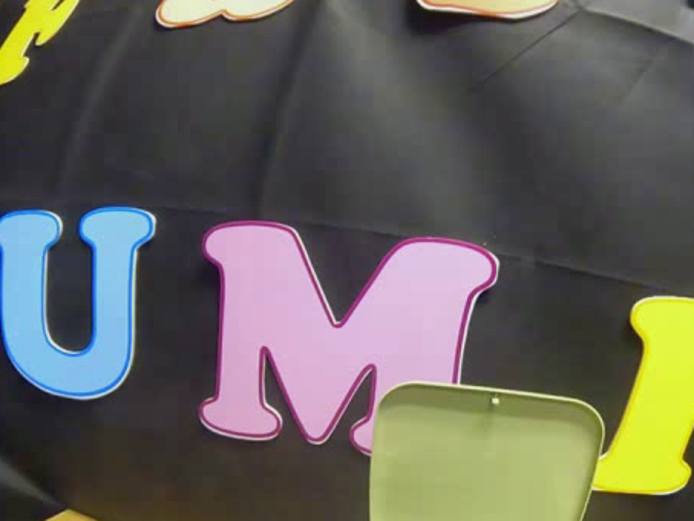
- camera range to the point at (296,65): 23.2 inches
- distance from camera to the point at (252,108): 23.4 inches
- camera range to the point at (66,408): 26.4 inches
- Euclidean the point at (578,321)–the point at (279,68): 20.2 inches
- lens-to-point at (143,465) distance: 26.0 inches
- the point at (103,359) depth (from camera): 24.9 inches
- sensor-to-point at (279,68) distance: 23.3 inches
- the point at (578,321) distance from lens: 19.9 inches
